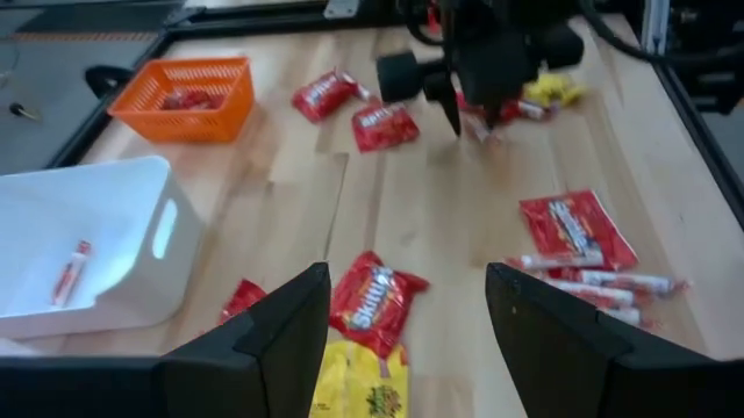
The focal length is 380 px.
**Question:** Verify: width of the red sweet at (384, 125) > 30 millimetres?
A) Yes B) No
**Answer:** A)

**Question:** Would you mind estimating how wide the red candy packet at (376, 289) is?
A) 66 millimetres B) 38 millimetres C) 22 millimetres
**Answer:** A)

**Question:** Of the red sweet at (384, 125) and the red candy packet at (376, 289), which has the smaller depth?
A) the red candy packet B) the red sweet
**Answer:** A)

